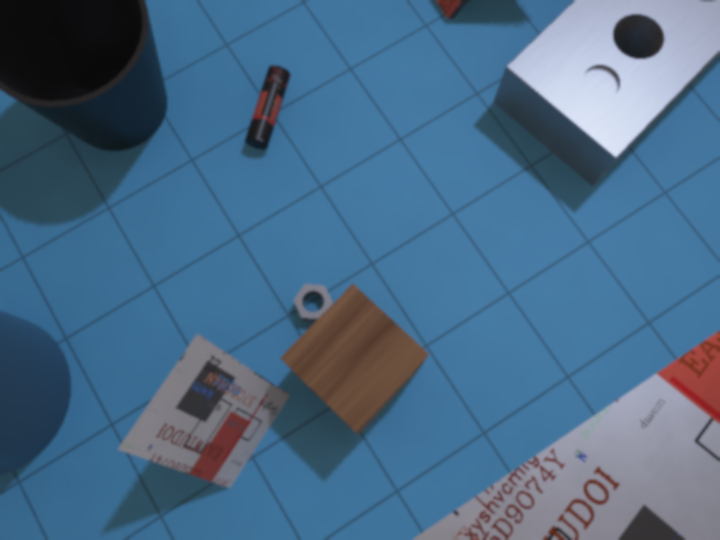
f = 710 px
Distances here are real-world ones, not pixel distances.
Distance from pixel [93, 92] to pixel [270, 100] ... 108 millimeters
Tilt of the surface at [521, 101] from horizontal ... 90 deg
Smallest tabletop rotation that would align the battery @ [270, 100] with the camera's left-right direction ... 75 deg
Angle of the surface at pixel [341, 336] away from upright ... 90 deg
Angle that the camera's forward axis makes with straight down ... 14 deg
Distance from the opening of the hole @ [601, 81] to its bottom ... 3 millimeters
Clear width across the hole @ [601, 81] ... 21 millimeters
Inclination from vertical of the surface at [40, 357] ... 0 deg
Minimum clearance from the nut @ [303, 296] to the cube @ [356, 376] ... 6 millimeters
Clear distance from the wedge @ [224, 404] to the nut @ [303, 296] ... 39 millimeters
